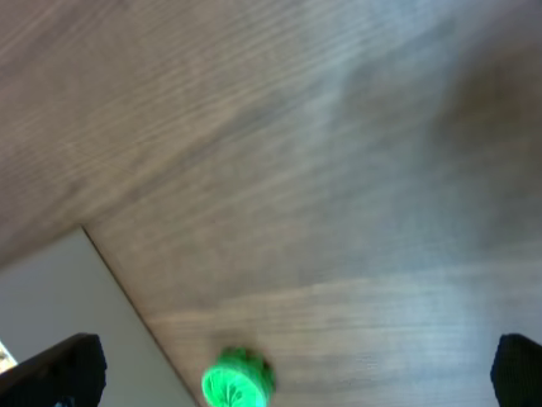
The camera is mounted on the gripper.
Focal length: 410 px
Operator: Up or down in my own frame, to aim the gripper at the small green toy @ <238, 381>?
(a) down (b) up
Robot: (a)
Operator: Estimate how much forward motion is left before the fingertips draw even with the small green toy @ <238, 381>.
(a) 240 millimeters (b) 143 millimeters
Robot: (b)
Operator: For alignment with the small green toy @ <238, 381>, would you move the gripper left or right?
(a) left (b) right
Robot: (a)
